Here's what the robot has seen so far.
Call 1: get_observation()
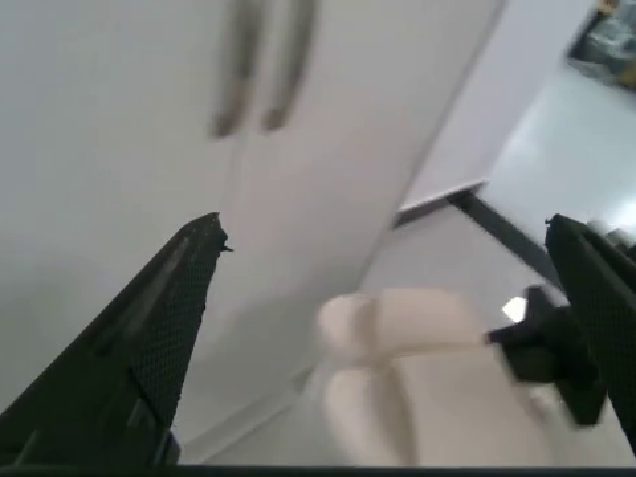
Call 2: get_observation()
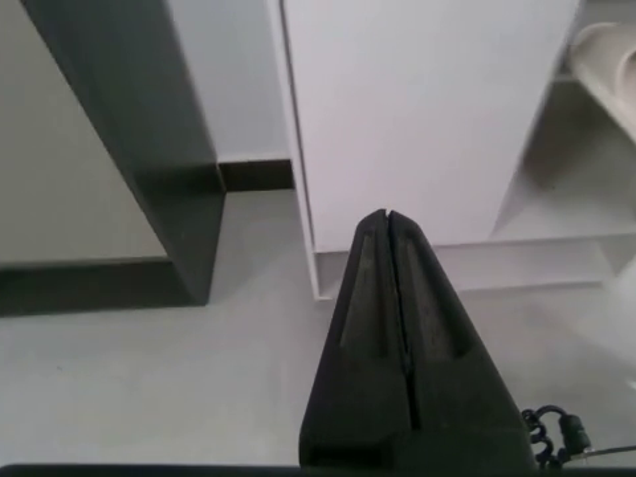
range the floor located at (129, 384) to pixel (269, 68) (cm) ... 48.9
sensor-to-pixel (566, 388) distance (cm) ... 55.3
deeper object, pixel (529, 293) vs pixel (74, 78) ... pixel (529, 293)
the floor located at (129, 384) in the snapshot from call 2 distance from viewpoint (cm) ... 61.1
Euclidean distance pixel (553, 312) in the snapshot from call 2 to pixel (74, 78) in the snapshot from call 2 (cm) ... 65.0
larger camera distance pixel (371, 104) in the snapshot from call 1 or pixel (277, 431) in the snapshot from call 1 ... pixel (277, 431) in the snapshot from call 1
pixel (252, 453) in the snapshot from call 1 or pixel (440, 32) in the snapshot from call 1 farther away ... pixel (252, 453) in the snapshot from call 1
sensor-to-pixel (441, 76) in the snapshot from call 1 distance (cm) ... 42.7
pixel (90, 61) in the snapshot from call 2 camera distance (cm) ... 39.8
